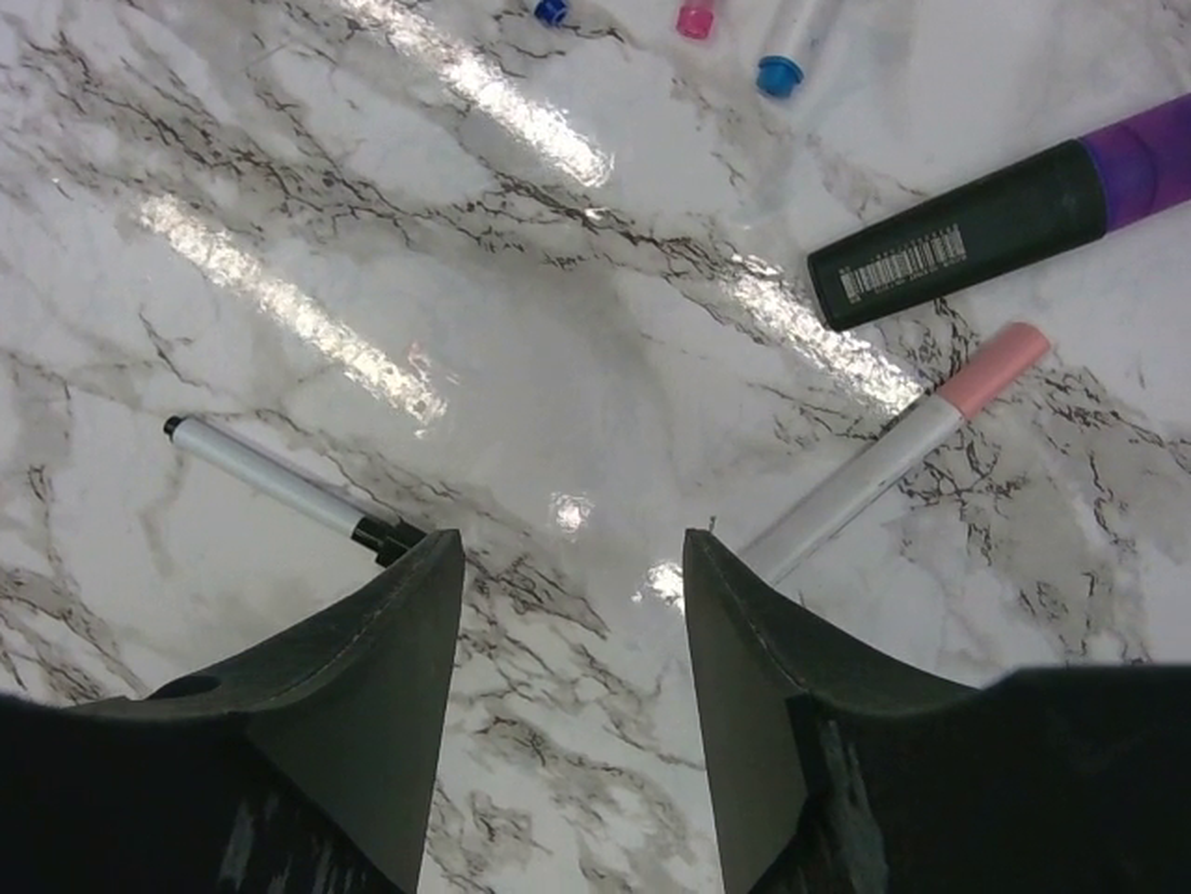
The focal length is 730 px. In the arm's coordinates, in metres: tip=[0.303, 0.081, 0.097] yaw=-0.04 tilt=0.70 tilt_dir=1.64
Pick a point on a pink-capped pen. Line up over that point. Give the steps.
Pink-capped pen: at (894, 457)
Where the gripper would land: (605, 467)
Gap right in the image ≈ 0.088 m
Gap up in the image ≈ 0.005 m
Image right, in the arm's axes = (cos(yaw), sin(yaw)) = (cos(-0.04), sin(-0.04)) = (0.999, -0.040)
Image up, in the arm's axes = (-sin(yaw), cos(yaw)) = (0.040, 0.999)
Move = gap right × image right + gap up × image up = 0.088 × (0.999, -0.040) + 0.005 × (0.040, 0.999) = (0.088, 0.001) m
Goal = tip + move = (0.303, 0.081) + (0.088, 0.001) = (0.391, 0.082) m
Length of the move = √(0.088² + 0.001²) = 0.088 m
Lined up before moving (within 0.02 m)? 0.088 ≥ 0.02, so no
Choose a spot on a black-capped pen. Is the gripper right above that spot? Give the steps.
Black-capped pen: at (281, 485)
Where the gripper would land: (605, 467)
Gap right in the image ≈ -0.105 m
Gap up in the image ≈ -0.006 m
Image right, in the arm's axes = (cos(yaw), sin(yaw)) = (cos(-0.04), sin(-0.04)) = (0.999, -0.040)
Image up, in the arm's axes = (-sin(yaw), cos(yaw)) = (0.040, 0.999)
Move = gap right × image right + gap up × image up = -0.105 × (0.999, -0.040) + (-0.006) × (0.040, 0.999) = (-0.105, -0.002) m
Goal = tip + move = (0.303, 0.081) + (-0.105, -0.002) = (0.198, 0.079) m
Length of the move = √((-0.105)² + (-0.002)²) = 0.105 m
Lined up (within 0.02 m)? 0.105 ≥ 0.02, so no
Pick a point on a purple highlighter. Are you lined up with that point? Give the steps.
Purple highlighter: at (1005, 224)
Where the gripper would land: (605, 467)
Gap right in the image ≈ 0.108 m
Gap up in the image ≈ 0.070 m
Image right, in the arm's axes = (cos(yaw), sin(yaw)) = (cos(-0.04), sin(-0.04)) = (0.999, -0.040)
Image up, in the arm's axes = (-sin(yaw), cos(yaw)) = (0.040, 0.999)
Move = gap right × image right + gap up × image up = 0.108 × (0.999, -0.040) + 0.070 × (0.040, 0.999) = (0.111, 0.066) m
Goal = tip + move = (0.303, 0.081) + (0.111, 0.066) = (0.414, 0.147) m
Length of the move = √(0.111² + 0.066²) = 0.129 m
Lined up (within 0.02 m)? 0.129 ≥ 0.02, so no
